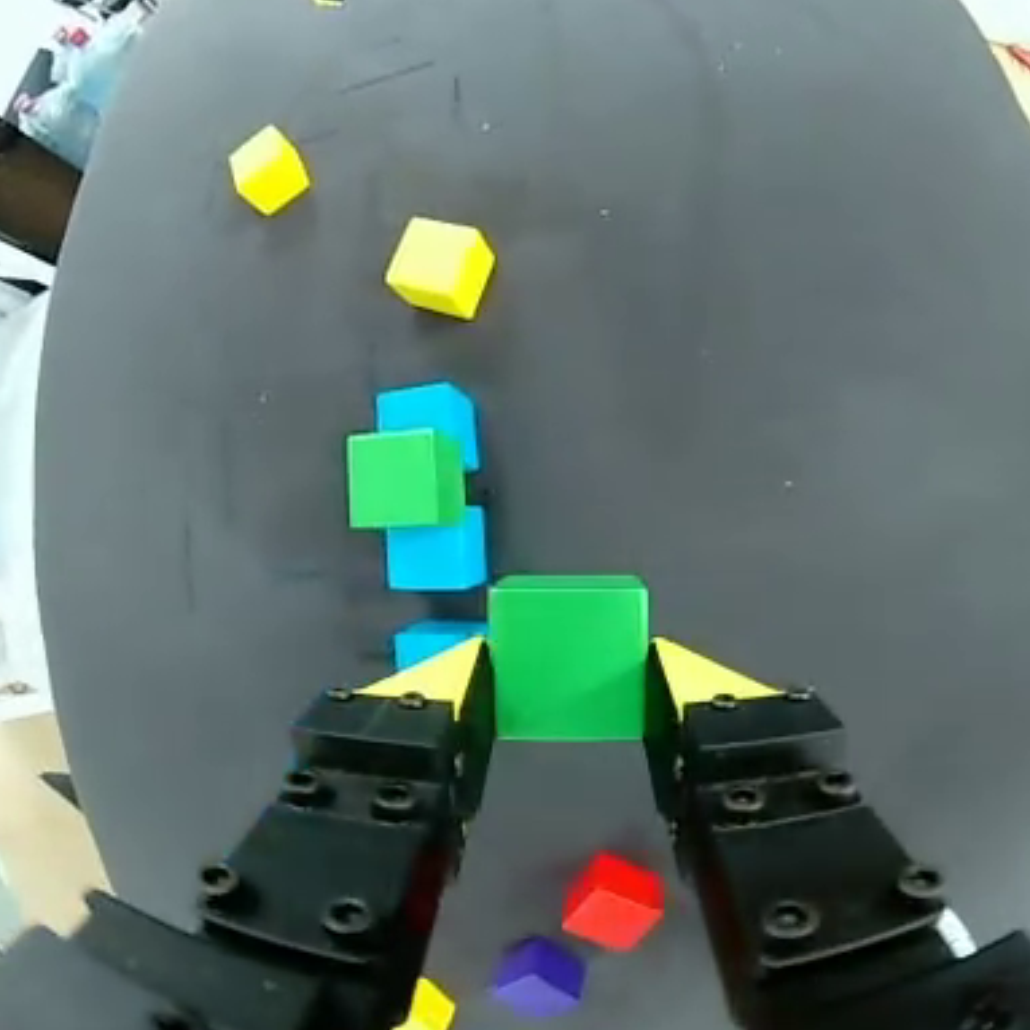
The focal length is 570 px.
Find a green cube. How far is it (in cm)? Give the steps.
Pixel: (407, 474)
Edges: (406, 431), (406, 525)
Size in pixels = 525 - 431 = 94 px
Real size: about 2.9 cm
Depth = focal length * real size / size in pixels = 570 * 2.9 / 94 = 17.6 cm
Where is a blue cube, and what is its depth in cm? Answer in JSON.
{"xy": [442, 407], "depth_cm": 20.1}
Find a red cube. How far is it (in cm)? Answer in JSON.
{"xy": [614, 902], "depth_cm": 16.5}
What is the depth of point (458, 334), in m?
0.237
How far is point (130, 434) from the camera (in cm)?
25.6
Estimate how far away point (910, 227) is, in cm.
21.9
